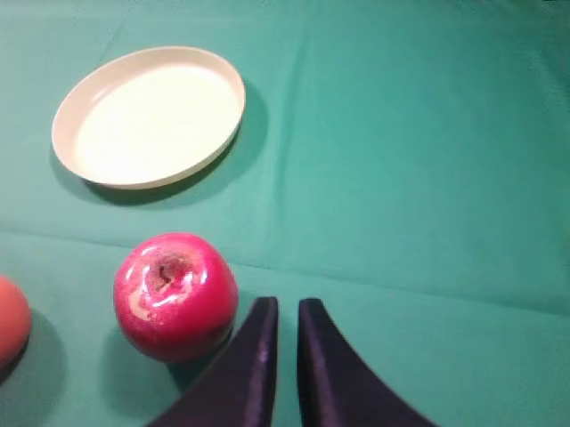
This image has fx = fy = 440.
As for the green counter located at (427, 178) and the yellow plate located at (148, 116), the farther away is the yellow plate.
A string stretched from the yellow plate located at (148, 116) to the spot at pixel (411, 130) would measure 25.7 cm.
Depth comparison of the spot at pixel (138, 232) and the apple located at (175, 295): the farther is the spot at pixel (138, 232).
